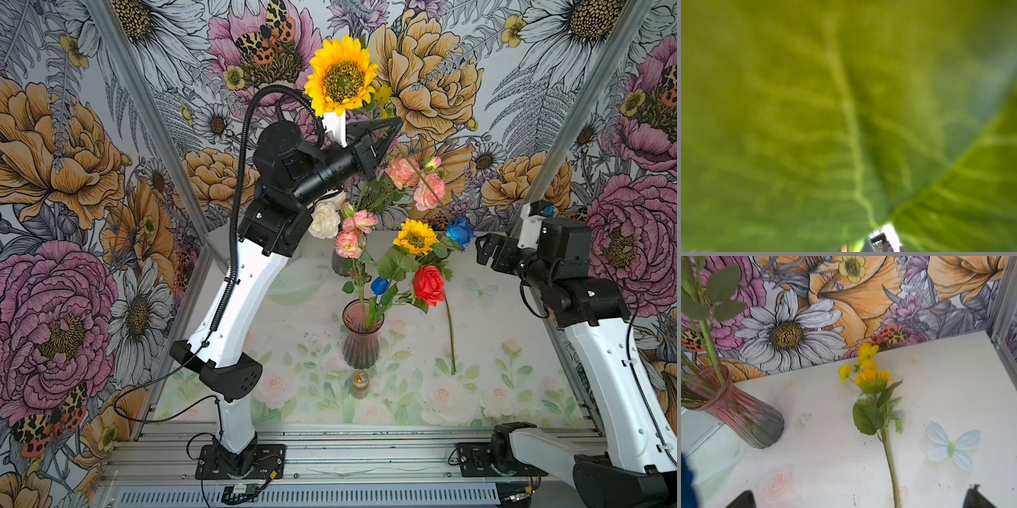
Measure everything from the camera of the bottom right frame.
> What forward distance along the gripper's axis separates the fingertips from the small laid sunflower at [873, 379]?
0.369 m
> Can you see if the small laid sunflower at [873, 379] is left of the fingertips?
no
